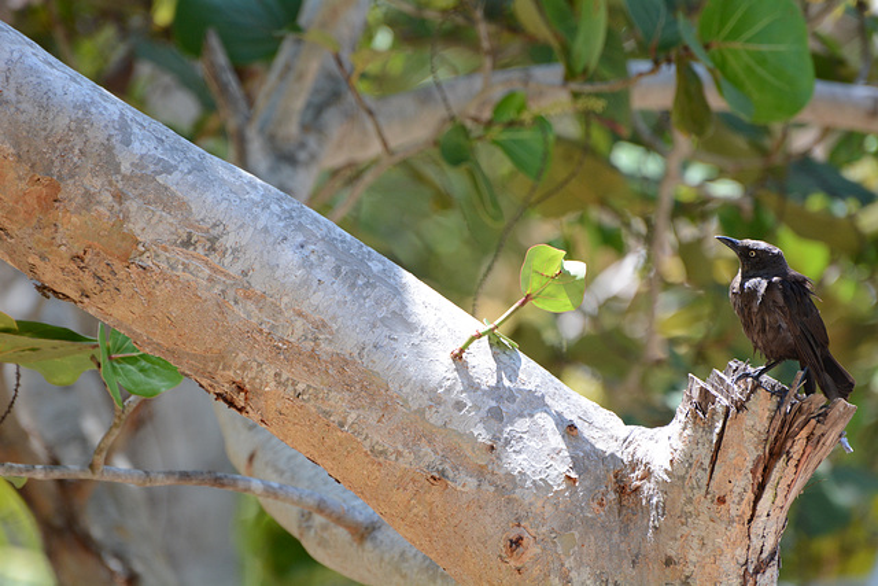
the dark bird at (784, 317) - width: 0.09 m
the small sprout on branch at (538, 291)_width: 0.06 m
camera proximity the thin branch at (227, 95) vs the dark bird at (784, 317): the dark bird
